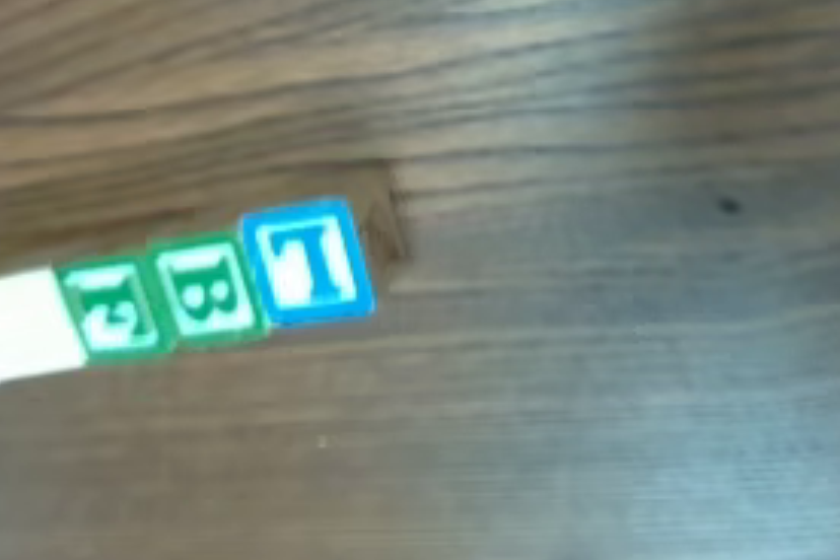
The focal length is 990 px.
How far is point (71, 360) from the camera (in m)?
0.276
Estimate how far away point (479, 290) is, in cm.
26.8
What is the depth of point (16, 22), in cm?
27.7
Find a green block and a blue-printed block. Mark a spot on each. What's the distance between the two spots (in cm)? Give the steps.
Green block: pixel (199, 266), depth ≈ 25.3 cm
Blue-printed block: pixel (299, 238), depth ≈ 24.2 cm
Difference across the image ≈ 2.8 cm
Depth difference = 25.3 − 24.2 = 1.1 cm
Straight-line distance = √(difference across the image² + depth difference²) = √(2.8² + 1.1²) = 3.0 cm
